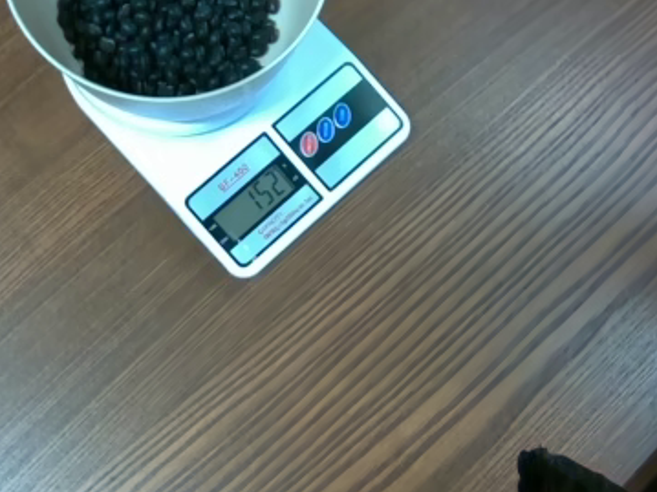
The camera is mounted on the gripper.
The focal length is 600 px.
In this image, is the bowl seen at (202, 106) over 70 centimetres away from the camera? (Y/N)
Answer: N
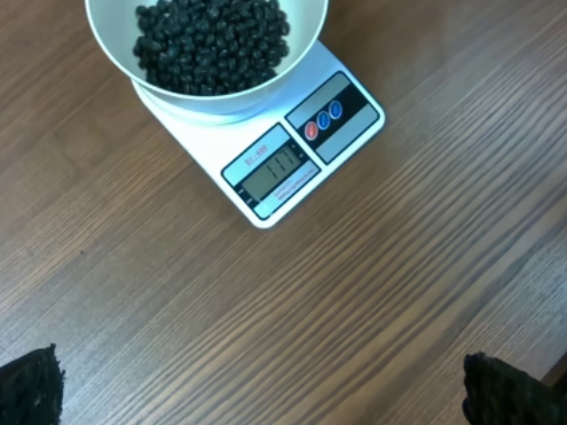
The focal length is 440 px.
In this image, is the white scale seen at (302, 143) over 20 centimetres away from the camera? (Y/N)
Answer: Y
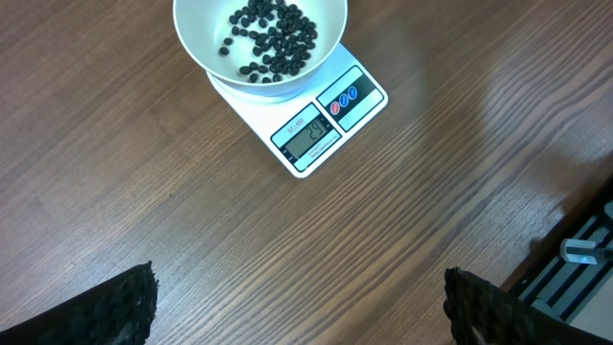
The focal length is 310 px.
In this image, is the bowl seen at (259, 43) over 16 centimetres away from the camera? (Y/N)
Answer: Y
